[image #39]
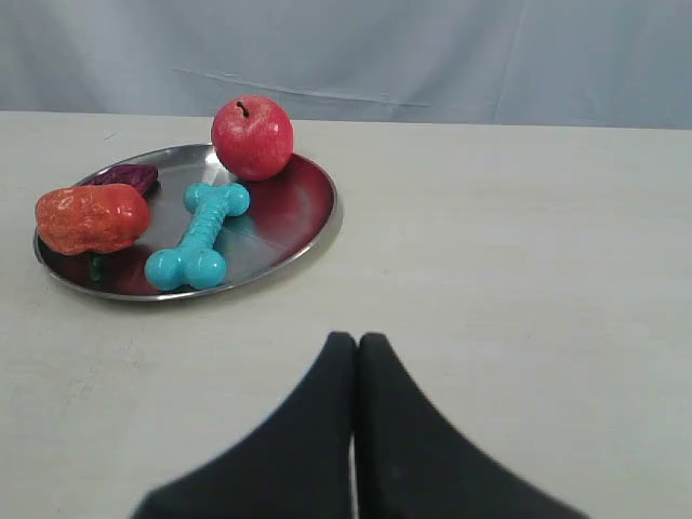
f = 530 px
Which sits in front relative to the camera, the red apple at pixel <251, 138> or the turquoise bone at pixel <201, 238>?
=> the turquoise bone
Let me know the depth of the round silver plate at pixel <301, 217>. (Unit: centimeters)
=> around 49.5 cm
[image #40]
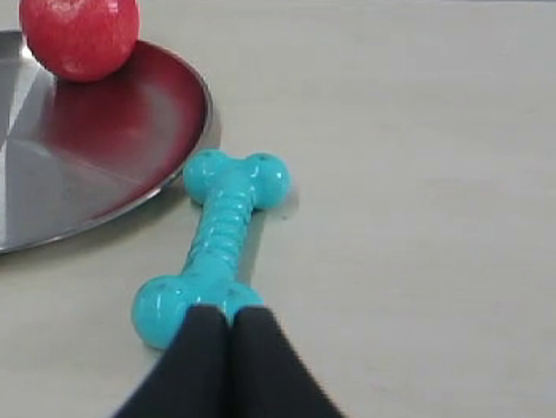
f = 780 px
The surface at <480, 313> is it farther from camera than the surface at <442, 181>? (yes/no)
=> no
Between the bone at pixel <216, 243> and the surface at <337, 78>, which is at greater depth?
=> the surface at <337, 78>
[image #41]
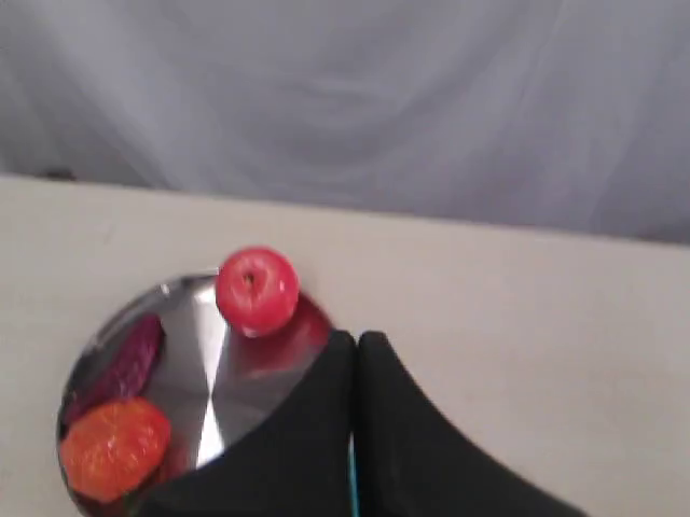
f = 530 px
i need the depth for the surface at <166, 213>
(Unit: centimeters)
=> around 67.0 cm
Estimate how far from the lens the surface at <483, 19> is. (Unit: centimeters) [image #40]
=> around 64.5 cm
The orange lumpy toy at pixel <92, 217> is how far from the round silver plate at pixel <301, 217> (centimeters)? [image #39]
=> around 17.4 cm
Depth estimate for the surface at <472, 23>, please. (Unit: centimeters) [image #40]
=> around 63.9 cm
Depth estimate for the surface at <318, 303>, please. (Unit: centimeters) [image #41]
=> around 58.6 cm
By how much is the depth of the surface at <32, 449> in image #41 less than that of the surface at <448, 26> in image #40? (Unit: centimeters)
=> 14.6 cm
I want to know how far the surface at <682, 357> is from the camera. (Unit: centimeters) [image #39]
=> around 35.3 cm
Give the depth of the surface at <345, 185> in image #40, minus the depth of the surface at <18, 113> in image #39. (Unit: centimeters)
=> -28.8 cm
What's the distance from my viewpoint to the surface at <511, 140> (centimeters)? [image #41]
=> around 102.4 cm
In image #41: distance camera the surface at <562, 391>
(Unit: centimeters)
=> around 53.0 cm
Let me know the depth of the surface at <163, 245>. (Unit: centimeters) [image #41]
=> around 63.8 cm
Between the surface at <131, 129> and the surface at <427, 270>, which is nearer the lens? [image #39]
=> the surface at <427, 270>
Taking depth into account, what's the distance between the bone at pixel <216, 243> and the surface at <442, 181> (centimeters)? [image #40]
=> around 15.8 cm
